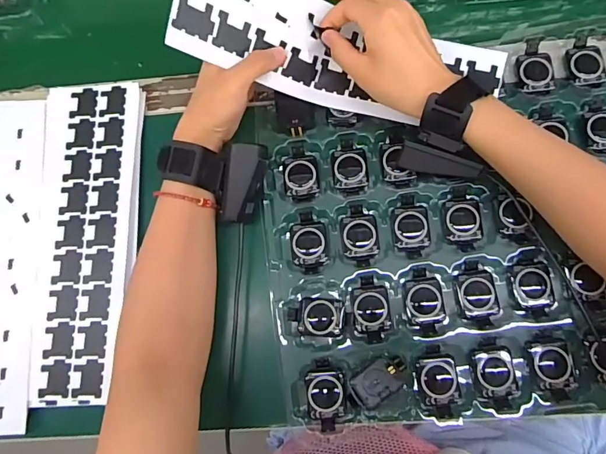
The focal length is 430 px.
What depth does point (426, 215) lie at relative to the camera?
1.255 ft

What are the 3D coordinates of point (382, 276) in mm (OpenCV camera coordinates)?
(72, 44, 382)

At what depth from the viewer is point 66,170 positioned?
44.0cm

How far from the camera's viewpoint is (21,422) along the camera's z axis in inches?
15.45

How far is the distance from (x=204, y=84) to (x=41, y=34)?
0.311m

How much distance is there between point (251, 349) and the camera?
0.403 metres

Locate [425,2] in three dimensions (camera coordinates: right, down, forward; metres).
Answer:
(0.127, -0.233, 0.439)

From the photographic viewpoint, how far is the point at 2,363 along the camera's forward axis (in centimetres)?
40.8

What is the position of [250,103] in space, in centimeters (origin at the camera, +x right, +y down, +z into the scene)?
(-4.9, -11.8, 41.9)

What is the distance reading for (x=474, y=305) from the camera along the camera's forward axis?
1.183ft

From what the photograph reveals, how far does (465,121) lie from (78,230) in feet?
1.175

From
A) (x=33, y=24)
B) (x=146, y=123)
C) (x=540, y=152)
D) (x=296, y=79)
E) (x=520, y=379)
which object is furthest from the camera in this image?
(x=33, y=24)

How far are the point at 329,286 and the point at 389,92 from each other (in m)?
0.171

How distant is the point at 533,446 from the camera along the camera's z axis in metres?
0.495

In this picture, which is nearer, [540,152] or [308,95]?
[540,152]

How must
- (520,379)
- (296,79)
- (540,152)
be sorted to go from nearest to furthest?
(540,152)
(520,379)
(296,79)

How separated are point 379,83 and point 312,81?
3.65 inches

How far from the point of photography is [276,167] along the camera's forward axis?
0.411m

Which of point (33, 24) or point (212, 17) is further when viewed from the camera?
point (33, 24)

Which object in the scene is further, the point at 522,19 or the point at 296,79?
the point at 522,19

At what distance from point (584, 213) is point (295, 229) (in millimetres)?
230

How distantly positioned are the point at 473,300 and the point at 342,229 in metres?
0.129

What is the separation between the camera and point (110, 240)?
0.417 m
